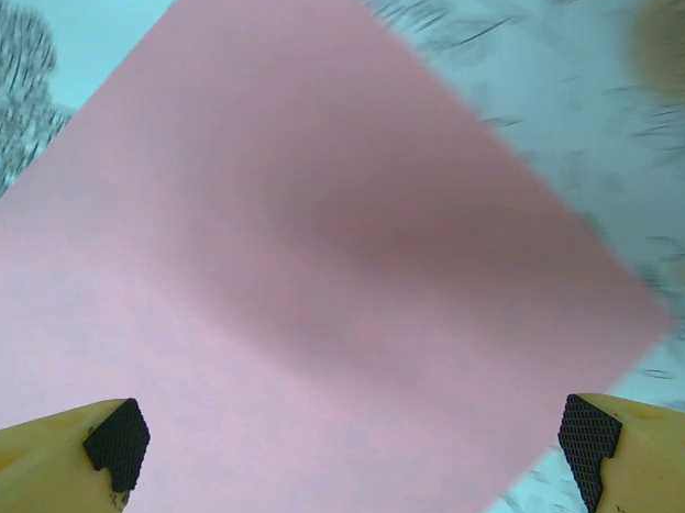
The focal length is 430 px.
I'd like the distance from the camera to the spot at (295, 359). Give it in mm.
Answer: Roughly 148 millimetres.
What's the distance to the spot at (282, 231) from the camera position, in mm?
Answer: 143 millimetres or so.
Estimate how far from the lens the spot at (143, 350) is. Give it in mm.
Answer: Estimated at 147 millimetres.
